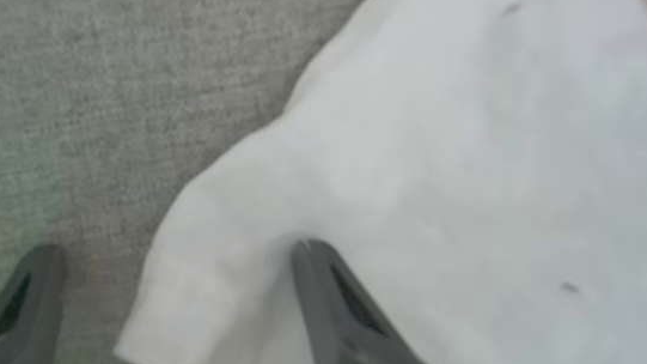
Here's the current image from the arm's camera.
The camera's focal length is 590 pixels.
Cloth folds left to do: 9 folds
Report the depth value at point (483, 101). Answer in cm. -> 11.0 cm
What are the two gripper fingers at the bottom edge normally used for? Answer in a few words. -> Gripping and holding things
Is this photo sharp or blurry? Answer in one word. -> Blurry
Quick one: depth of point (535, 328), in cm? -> 11.3 cm
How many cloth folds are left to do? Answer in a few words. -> 9 folds
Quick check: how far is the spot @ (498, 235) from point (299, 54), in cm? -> 4.7 cm
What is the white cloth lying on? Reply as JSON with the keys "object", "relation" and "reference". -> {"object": "white cloth", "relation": "on", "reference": "grey woven surface"}
